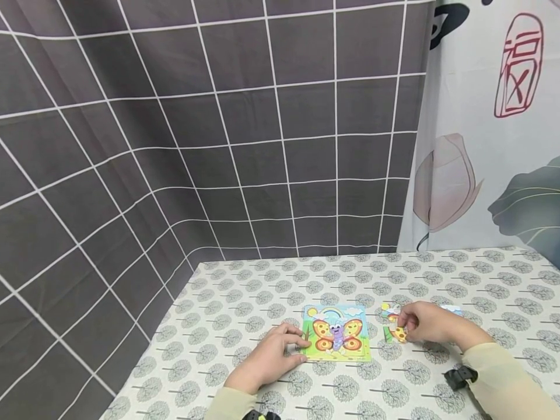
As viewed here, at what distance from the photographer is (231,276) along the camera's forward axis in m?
0.840

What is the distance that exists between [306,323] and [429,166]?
0.527 m

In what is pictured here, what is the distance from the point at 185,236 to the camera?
0.828 metres

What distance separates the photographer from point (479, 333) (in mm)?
447

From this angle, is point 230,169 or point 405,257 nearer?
point 230,169

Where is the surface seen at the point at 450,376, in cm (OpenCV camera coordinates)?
(29.9, 32.4, 46.5)

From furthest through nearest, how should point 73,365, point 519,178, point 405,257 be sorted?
1. point 405,257
2. point 519,178
3. point 73,365

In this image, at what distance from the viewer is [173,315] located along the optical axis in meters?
0.735

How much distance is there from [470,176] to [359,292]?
419 mm

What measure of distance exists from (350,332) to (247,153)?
0.515 metres

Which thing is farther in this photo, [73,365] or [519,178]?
[519,178]

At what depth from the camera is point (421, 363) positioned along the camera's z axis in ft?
1.709

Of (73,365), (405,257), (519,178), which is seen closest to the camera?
(73,365)

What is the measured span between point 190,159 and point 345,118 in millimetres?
381

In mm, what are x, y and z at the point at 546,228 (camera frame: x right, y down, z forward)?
(677, 51, 661)

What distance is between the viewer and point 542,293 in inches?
23.52

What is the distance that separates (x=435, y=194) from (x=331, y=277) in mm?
370

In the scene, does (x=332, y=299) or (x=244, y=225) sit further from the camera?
(x=244, y=225)

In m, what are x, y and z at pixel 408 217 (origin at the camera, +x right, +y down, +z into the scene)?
(0.353, 0.023, 0.734)

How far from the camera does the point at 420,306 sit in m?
0.539

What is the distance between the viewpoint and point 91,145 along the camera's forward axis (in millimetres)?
578

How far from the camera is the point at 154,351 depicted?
0.653m

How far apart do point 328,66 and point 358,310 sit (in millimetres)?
611
